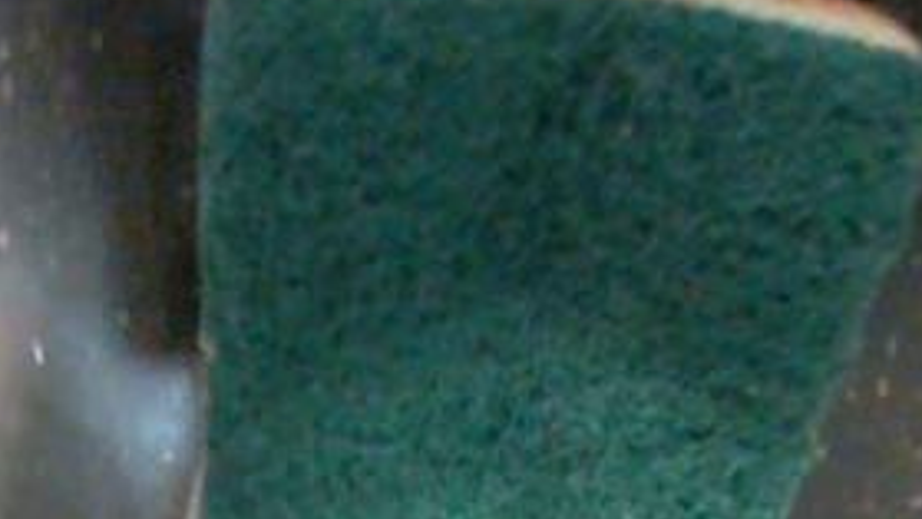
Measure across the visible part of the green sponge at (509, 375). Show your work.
Real size: about 4.9 cm
Edge pixels: (208, 367), (833, 384)
Apparent size = sqrt((833 - 208)^2 + (384 - 367)^2) = 625 px
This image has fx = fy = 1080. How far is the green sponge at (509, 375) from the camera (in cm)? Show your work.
Depth = focal length * real size / apparent size = 1080 * 4.9 / 625 = 8.5 cm
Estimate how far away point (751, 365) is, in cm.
8.3
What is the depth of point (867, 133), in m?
0.077
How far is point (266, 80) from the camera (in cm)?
7.6
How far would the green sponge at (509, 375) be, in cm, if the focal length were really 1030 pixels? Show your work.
Depth = focal length * real size / apparent size = 1030 * 4.9 / 625 = 8.1 cm
